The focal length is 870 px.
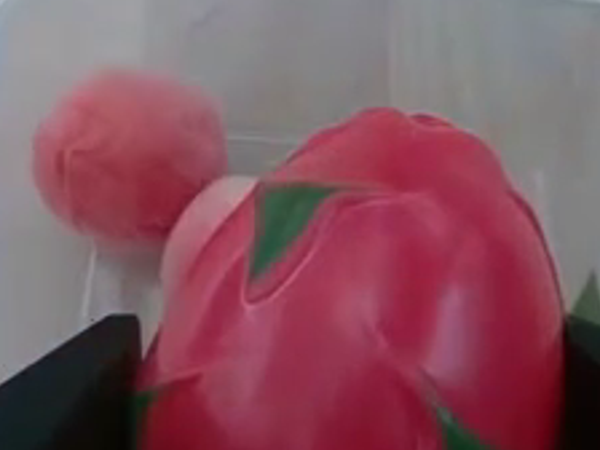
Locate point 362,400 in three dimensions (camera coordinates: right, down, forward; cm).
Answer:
(0.6, 1.7, 8.3)

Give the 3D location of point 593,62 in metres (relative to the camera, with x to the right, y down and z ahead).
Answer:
(0.057, -0.032, 0.171)

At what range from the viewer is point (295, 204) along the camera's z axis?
0.302 feet

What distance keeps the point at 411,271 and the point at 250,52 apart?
0.09 metres

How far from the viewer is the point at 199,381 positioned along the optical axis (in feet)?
0.28

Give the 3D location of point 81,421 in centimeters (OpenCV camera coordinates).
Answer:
(-2.0, 1.8, 7.9)

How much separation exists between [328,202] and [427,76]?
0.08 metres

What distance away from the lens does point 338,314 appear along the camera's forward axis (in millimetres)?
85

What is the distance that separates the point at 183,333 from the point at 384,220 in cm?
2.4

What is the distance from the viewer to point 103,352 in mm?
93

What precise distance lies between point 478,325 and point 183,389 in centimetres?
3.0

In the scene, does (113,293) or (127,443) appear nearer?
(127,443)

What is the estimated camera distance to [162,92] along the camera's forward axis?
5.45 inches

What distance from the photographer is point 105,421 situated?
86 millimetres

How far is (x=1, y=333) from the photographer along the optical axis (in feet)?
0.50

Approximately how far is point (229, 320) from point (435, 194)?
1.00 inches

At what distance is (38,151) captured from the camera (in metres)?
0.14

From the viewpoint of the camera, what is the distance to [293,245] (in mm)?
89
